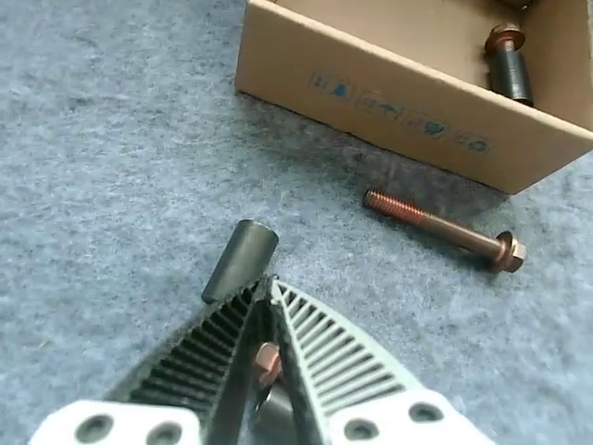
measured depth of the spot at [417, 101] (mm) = 174
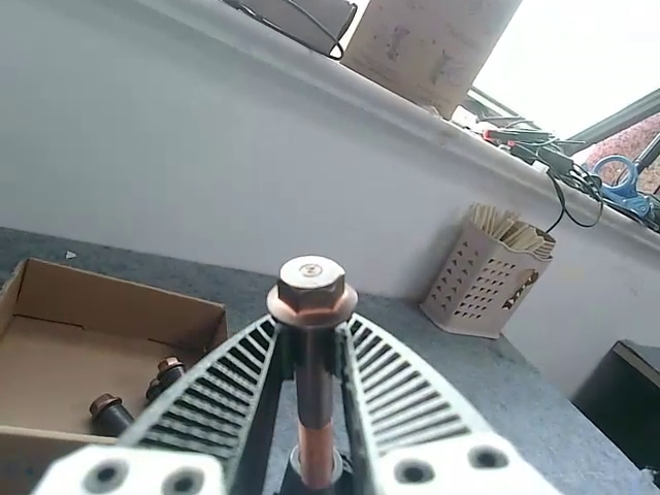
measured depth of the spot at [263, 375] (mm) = 98
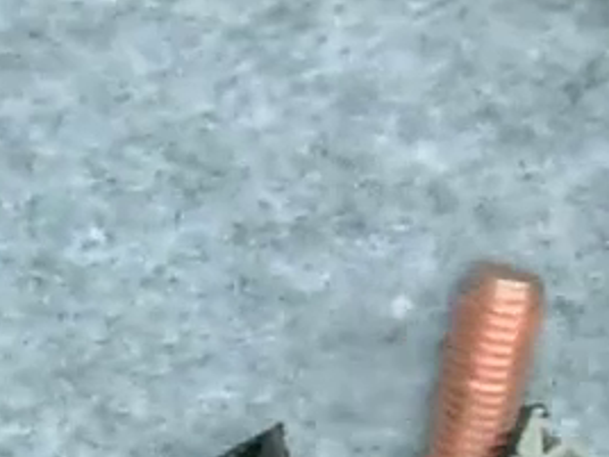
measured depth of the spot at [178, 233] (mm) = 115
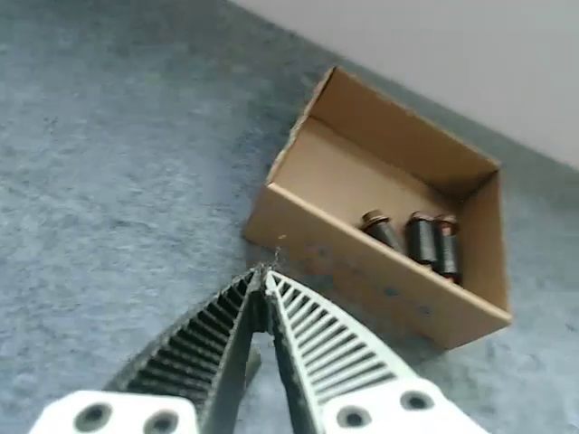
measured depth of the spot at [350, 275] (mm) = 238
